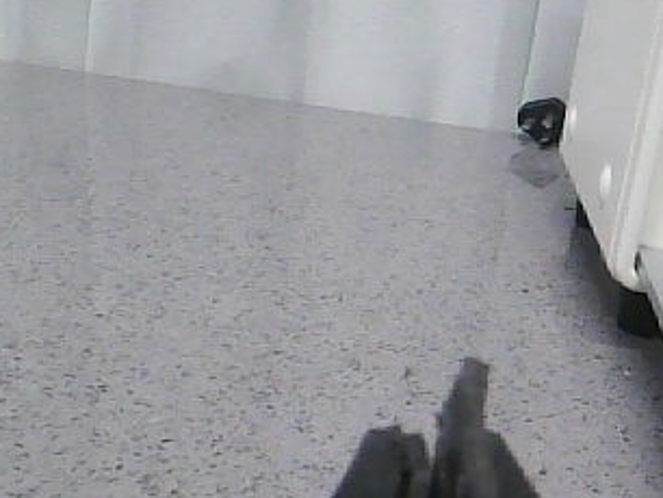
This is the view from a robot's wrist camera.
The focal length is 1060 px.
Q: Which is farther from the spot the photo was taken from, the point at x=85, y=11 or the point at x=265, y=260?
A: The point at x=85, y=11
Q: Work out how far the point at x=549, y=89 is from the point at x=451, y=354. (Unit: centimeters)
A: 41.2 cm
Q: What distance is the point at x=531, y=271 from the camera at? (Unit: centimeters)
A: 49.4 cm
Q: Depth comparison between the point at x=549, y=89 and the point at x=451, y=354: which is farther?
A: The point at x=549, y=89
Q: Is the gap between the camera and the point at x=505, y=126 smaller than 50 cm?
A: Nope
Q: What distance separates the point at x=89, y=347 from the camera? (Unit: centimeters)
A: 37.7 cm
